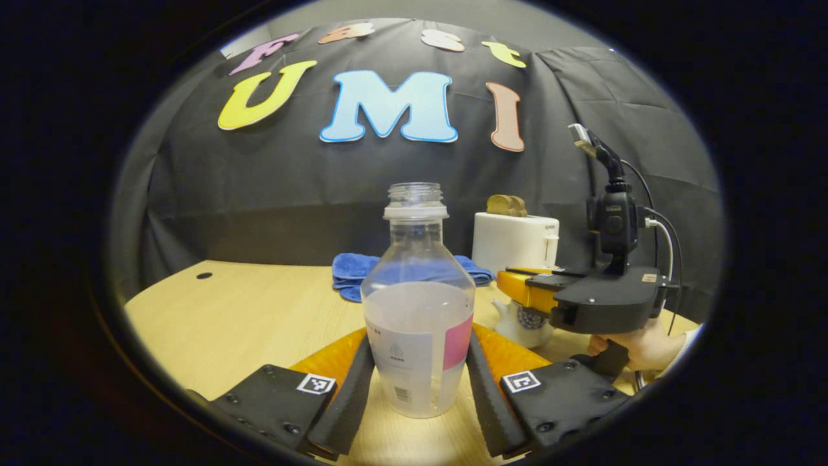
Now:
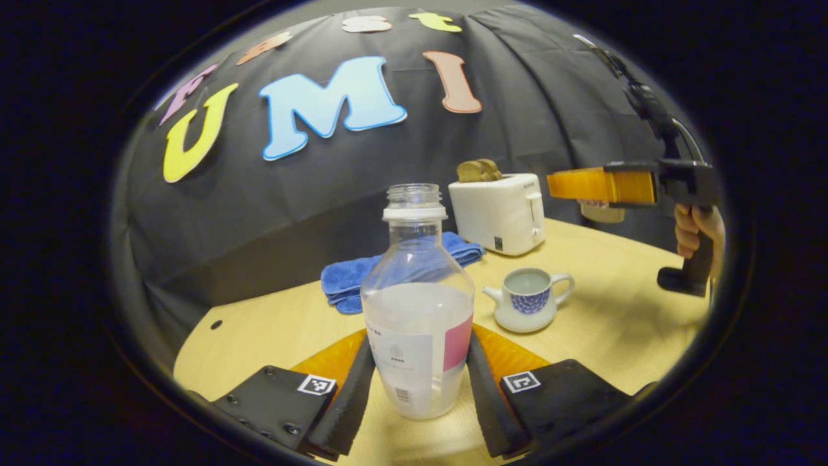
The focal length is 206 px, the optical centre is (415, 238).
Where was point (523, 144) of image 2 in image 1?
[552, 193]
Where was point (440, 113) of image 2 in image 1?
[486, 144]
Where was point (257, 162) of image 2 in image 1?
[312, 138]
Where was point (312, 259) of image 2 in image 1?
[330, 244]
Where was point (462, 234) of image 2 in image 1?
[475, 260]
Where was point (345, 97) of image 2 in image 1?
[408, 105]
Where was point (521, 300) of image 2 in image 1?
[525, 316]
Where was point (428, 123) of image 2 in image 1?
[473, 150]
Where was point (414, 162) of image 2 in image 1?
[452, 182]
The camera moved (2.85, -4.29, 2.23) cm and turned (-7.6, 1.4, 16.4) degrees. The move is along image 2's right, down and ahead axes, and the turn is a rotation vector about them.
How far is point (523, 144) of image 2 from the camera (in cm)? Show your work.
In image 1: (552, 193)
Lens distortion: too large to triangulate
Depth by eye: about 52.5 cm
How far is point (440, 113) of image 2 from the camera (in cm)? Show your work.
In image 1: (486, 144)
Lens distortion: too large to triangulate
Depth by eye: about 46.5 cm
